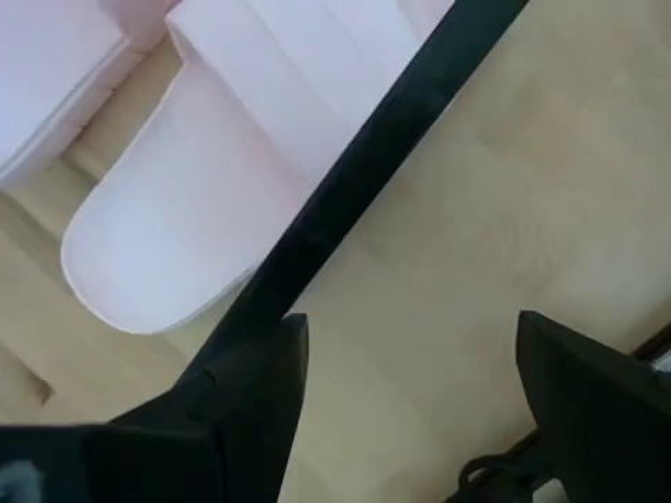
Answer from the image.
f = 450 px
Prompt: Which is farther from the spot the photo was taken from, the point at (271, 412) or the point at (484, 447)? Tell me briefly.
Response: The point at (484, 447) is the farther one.

Prompt: How far is the point at (238, 411) from where the picture was taken (mm)? Tell me briefly.
Response: The camera is 64 mm from the point at (238, 411).

Prompt: How far away does the point at (552, 231) sit from the point where this was shot (mm)? Tell me briefly.
Response: It's about 252 mm away.

Prompt: Quick check: how far is the point at (617, 239) from the point at (484, 447) (mm)? Tell me briefly.
Response: 156 mm or so.

Prompt: Depth of the point at (478, 305) from the viewer (mm)? Tell me briefly.
Response: Depth: 270 mm.

